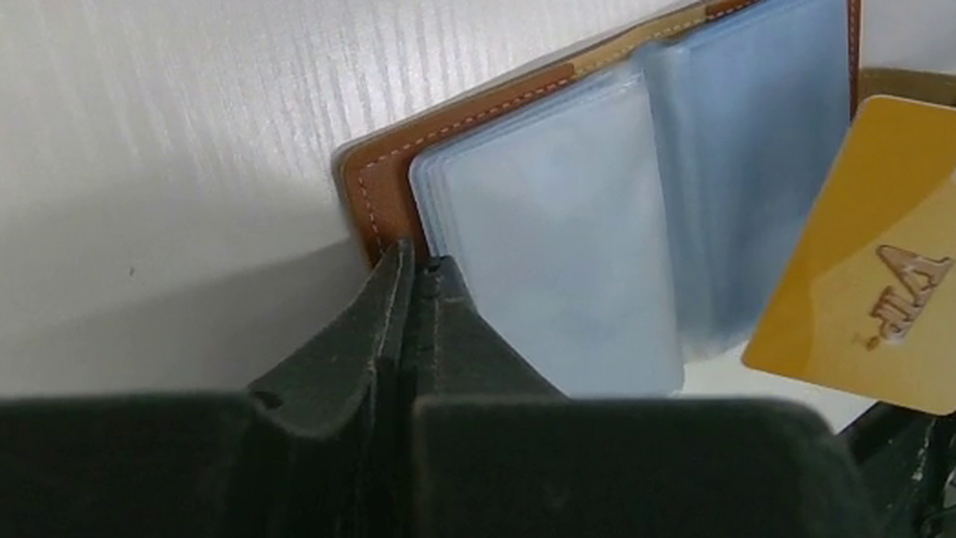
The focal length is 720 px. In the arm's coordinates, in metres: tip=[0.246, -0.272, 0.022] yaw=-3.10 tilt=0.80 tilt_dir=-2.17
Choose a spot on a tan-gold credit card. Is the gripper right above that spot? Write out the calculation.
Tan-gold credit card: at (898, 304)
Where the gripper would land: (410, 259)
Offset right in the image: about 0.101 m
Offset up in the image: about -0.015 m
Image right, in the arm's axes = (cos(yaw), sin(yaw)) = (cos(-3.10), sin(-3.10)) = (-0.999, -0.042)
Image up, in the arm's axes = (-sin(yaw), cos(yaw)) = (0.042, -0.999)
Move = offset right * image right + offset up * image up = 0.101 * (-0.999, -0.042) + (-0.015) * (0.042, -0.999) = (-0.102, 0.011) m
Target = tip + move = (0.246, -0.272) + (-0.102, 0.011) = (0.144, -0.261) m
Distance to move = sqrt((-0.102)^2 + 0.011^2) = 0.103 m
Lined up (within 0.02 m)? 0.103 >= 0.02, so no
